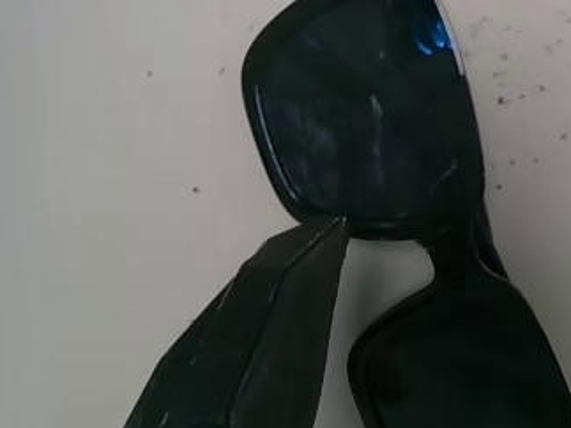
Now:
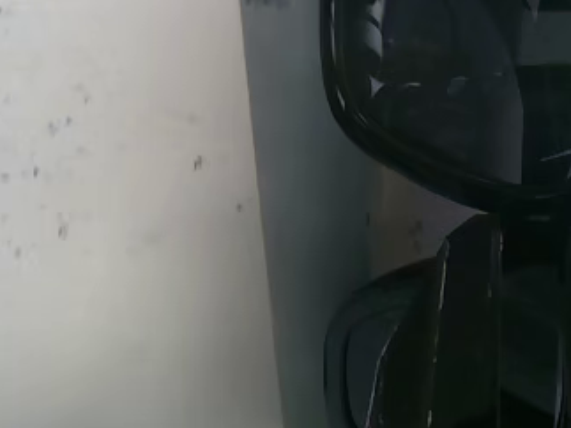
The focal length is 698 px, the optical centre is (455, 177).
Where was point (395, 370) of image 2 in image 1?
on the gripper
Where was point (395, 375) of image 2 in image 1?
on the gripper
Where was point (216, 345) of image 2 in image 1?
out of view
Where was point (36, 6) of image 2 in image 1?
out of view
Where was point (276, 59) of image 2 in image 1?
out of view
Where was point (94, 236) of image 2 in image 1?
out of view
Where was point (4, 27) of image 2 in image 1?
out of view
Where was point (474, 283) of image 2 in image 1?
on the gripper
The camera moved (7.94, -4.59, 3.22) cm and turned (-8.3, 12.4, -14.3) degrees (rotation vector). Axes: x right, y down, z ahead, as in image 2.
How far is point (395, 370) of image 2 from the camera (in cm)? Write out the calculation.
Match in image 1: it moves with the camera, so can't triangulate
Estimated depth ≈ 9.0 cm
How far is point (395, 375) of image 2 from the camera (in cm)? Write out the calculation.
Match in image 1: it moves with the camera, so can't triangulate
Estimated depth ≈ 8.9 cm
